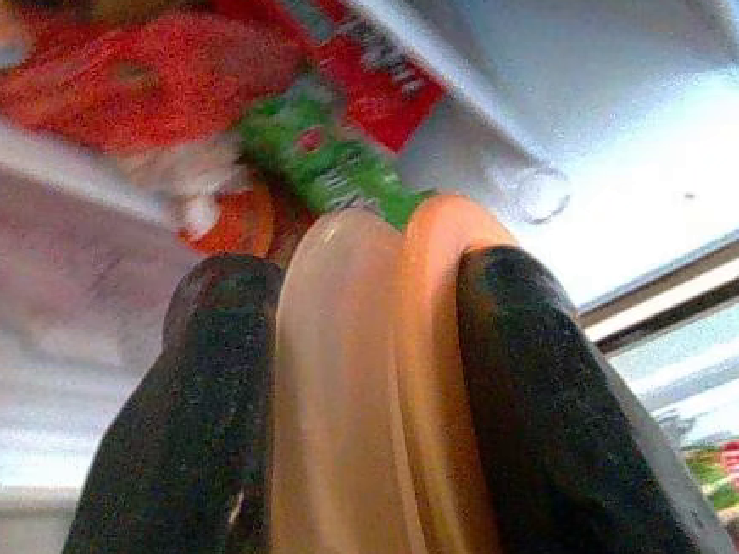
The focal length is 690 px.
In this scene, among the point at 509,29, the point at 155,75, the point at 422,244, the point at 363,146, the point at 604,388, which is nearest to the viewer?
the point at 604,388

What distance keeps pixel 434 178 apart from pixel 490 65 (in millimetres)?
108

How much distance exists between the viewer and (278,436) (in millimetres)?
74

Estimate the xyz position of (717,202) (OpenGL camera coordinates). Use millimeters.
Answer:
(250, 54, -512)

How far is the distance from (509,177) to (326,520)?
536mm

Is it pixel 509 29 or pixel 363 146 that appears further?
pixel 509 29

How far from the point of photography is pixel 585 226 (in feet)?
1.81

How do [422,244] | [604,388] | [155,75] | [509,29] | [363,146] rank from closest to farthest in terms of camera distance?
[604,388], [422,244], [155,75], [363,146], [509,29]

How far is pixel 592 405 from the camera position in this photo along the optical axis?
0.210ft

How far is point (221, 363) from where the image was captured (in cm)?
6.7

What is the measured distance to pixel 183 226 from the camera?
472 mm

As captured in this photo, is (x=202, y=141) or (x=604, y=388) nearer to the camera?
(x=604, y=388)

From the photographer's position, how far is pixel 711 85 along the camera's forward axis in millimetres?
520

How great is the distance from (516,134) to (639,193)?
109mm

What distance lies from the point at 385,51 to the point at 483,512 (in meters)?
0.49

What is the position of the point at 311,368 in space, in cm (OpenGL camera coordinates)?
(-0.7, -1.0, -7.9)

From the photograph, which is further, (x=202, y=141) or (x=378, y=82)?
(x=378, y=82)

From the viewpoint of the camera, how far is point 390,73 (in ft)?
1.71

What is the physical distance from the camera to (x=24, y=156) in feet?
1.30

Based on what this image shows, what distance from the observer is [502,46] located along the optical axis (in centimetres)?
60.2

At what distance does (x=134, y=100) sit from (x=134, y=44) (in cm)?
3.4

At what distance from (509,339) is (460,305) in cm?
1.4

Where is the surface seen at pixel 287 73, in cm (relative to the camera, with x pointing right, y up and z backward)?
(-5.7, 14.1, -46.7)
